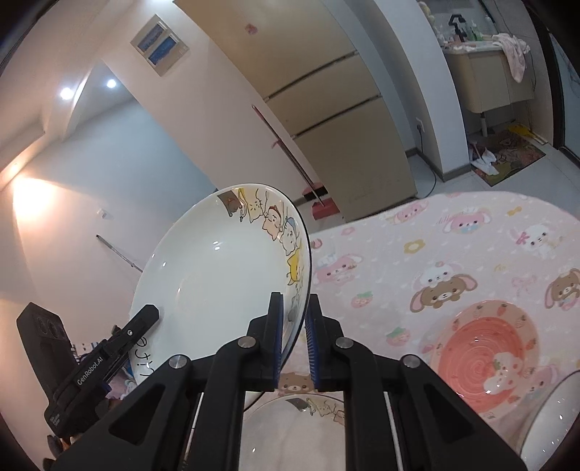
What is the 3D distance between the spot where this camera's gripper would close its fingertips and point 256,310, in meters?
0.04

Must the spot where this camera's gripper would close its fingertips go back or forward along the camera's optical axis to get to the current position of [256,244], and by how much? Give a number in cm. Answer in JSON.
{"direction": "forward", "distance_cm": 5.1}

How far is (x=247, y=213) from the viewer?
19.3cm

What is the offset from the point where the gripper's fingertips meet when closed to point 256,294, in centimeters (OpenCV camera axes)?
(-2.5, 0.2, 3.0)

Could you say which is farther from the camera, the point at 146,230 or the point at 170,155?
the point at 170,155

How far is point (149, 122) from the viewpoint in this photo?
267.0 cm

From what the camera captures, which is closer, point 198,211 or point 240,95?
point 198,211

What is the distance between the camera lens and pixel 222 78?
1.20 metres

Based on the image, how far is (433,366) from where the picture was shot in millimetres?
155

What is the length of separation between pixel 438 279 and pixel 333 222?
52.23 inches

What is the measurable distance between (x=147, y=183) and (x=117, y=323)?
5.993 feet

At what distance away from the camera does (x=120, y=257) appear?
76.09 inches

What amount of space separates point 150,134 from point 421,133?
11.489ft

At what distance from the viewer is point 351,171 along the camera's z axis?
1.17m

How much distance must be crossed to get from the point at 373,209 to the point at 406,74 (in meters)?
0.90

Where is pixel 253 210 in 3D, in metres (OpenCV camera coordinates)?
(-0.031, -0.027, 0.189)

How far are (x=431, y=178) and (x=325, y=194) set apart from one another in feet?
2.63

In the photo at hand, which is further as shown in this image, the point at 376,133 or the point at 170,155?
the point at 170,155

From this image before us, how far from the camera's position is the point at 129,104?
92.05 inches

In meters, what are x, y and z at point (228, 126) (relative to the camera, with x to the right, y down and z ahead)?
(-0.454, -0.865, 1.472)

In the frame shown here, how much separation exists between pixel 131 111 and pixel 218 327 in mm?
3873

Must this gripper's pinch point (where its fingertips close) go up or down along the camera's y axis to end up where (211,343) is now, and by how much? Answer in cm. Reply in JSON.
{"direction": "down", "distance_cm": 4.4}

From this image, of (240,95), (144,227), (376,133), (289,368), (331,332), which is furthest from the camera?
(144,227)

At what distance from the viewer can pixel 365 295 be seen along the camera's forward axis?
311 mm

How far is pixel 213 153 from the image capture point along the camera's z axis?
164.3cm

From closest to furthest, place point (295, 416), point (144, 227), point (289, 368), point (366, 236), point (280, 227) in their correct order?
point (280, 227)
point (295, 416)
point (289, 368)
point (366, 236)
point (144, 227)

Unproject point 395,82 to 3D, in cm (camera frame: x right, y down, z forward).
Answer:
(72.8, -109.0, 110.7)
